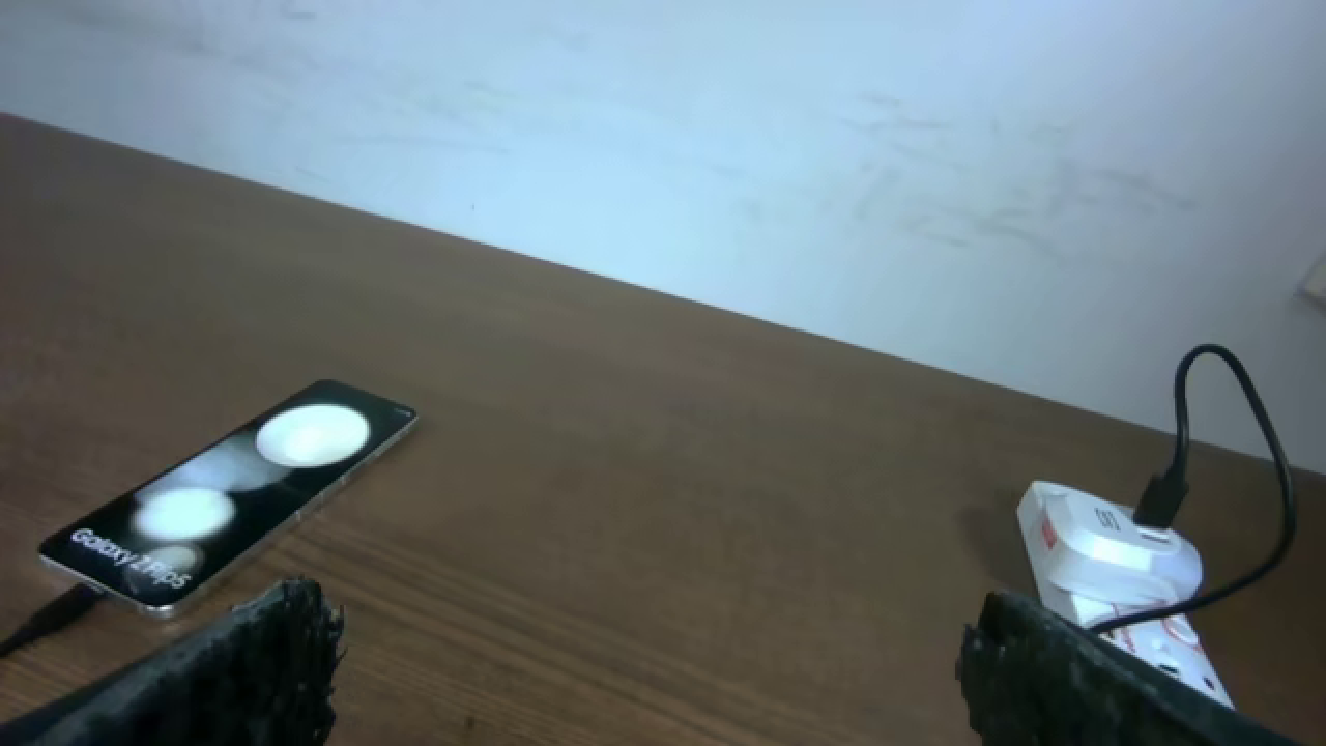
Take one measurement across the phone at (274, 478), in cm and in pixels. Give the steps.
Real size ≈ 16.5 cm
Opposite edges: (94, 584), (402, 405)
Size in the image = √((402 - 94)² + (584 - 405)²) = 356 px
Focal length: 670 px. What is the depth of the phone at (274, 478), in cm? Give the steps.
Distance = focal length × real size / size in the image = 670 × 16.5 / 356 = 31.1 cm
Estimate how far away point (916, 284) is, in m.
0.594
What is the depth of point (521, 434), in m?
0.413
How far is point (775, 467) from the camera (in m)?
0.432
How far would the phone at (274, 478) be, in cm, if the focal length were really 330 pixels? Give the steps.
Distance = focal length × real size / size in the image = 330 × 16.5 / 356 = 15.3 cm
